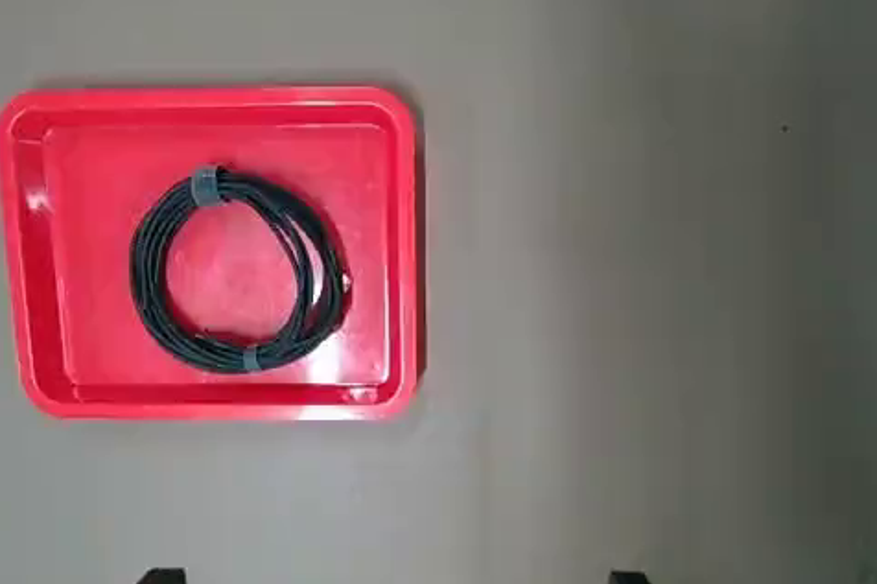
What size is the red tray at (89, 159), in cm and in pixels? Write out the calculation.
Physical span ≈ 33.5 cm
Edges: (8, 258), (415, 251)
Span in the image = √((415 - 8)² + (258 - 251)²) = 407 px
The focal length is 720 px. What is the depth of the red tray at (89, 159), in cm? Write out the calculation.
Depth = focal length · physical span / span in the image = 720 · 33.5 / 407 = 59.3 cm
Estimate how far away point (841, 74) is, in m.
0.563
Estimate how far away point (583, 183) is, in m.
0.583
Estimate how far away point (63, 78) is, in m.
0.581
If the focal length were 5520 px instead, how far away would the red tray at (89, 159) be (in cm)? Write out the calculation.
Depth = focal length · physical span / span in the image = 5520 · 33.5 / 407 = 454.3 cm
